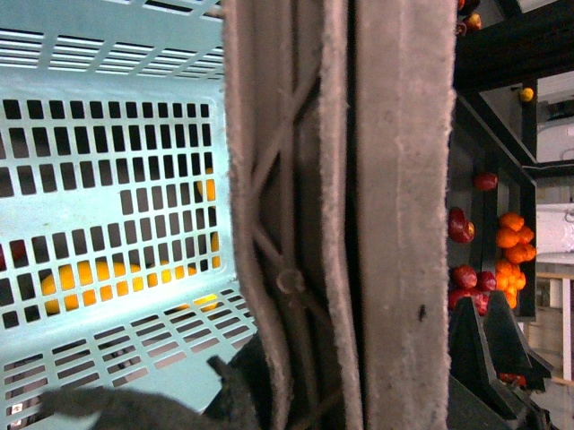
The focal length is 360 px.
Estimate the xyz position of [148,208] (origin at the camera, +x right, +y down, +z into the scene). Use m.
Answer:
(-0.126, -0.011, 0.325)

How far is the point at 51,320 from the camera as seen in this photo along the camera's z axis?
0.29 metres

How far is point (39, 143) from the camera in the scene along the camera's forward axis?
27.3cm

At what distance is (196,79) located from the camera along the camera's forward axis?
1.030ft

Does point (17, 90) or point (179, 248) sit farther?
point (179, 248)

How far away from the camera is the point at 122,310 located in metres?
0.32

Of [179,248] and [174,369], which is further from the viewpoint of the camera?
[179,248]

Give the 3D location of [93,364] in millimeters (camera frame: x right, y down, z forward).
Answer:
(-142, 106, 261)

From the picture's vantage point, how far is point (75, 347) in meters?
0.28

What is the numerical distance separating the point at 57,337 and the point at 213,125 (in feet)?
0.75

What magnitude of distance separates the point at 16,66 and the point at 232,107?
9.21 inches

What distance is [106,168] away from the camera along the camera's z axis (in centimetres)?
30.6

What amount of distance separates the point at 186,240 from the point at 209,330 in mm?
95

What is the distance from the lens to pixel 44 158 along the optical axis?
0.27m

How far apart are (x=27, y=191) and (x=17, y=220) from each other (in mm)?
26

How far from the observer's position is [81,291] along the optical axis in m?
0.29

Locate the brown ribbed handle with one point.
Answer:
(395, 223)
